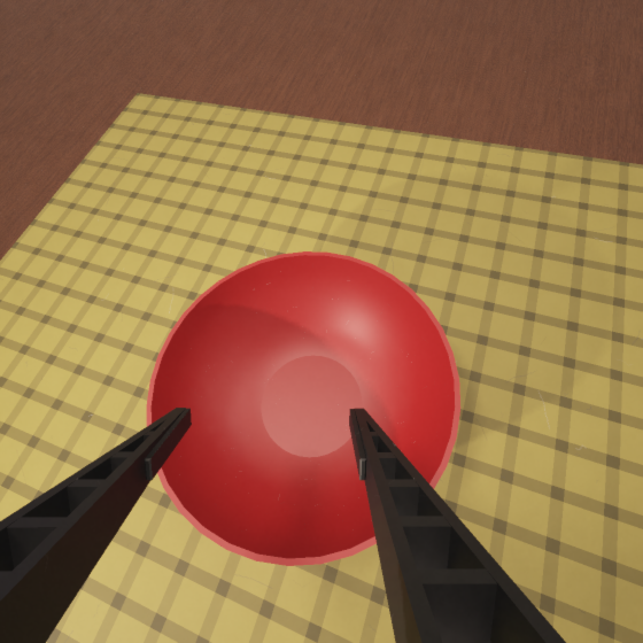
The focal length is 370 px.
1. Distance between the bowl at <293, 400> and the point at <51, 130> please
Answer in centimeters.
around 255.3 cm
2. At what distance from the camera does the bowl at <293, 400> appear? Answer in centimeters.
around 27.2 cm
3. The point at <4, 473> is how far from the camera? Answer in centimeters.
around 27.5 cm
